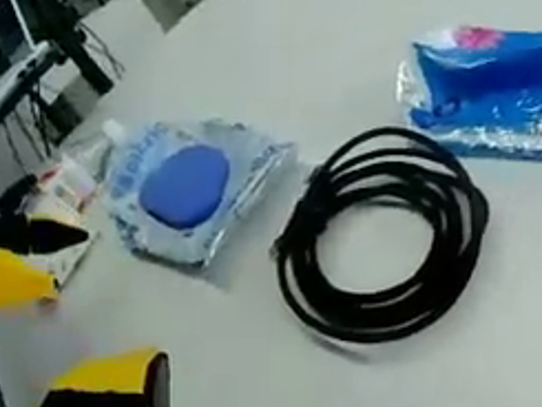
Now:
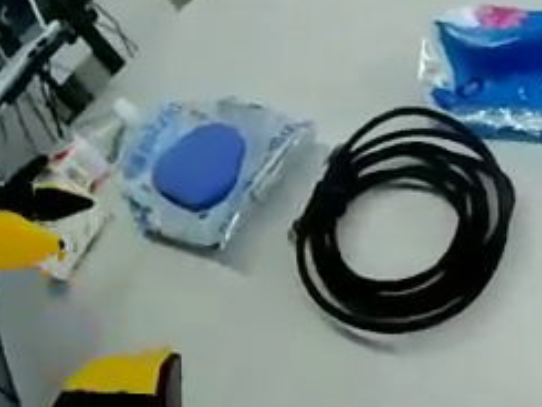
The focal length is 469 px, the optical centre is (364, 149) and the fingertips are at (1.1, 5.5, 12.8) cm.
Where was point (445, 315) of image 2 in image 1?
[420, 325]
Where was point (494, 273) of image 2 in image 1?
[467, 285]
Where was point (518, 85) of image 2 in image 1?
[493, 104]
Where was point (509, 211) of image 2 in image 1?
[483, 225]
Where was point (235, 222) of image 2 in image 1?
[219, 239]
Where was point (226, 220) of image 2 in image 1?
[210, 237]
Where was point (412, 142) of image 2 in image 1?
[390, 161]
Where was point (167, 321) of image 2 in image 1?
[153, 333]
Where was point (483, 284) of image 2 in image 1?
[456, 295]
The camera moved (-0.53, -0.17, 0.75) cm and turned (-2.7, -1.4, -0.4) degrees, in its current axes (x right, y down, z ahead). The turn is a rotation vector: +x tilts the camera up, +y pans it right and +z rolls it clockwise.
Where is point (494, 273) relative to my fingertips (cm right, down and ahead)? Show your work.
Match in image 1: (467, 285)
Lens distortion: too large to triangulate
Depth ≈ 18.0 cm
Right of the camera ≈ 5.3 cm
Down from the camera ≈ 5.0 cm
From the fingertips = (right, down, depth) − fingertips = (5.3, 5.0, 18.0) − (1.1, 5.5, 12.8) = (4.2, -0.5, 5.2) cm
Would closing now pinch that exact spot? no
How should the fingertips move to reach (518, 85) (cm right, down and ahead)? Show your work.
Match in image 1: (493, 104)
Lens distortion: too large to triangulate
Depth ≈ 25.1 cm
Right of the camera ≈ 8.7 cm
Down from the camera ≈ -3.6 cm
From the fingertips = (right, down, depth) − fingertips = (8.7, -3.6, 25.1) − (1.1, 5.5, 12.8) = (7.6, -9.1, 12.3) cm
Would closing now pinch that exact spot? no
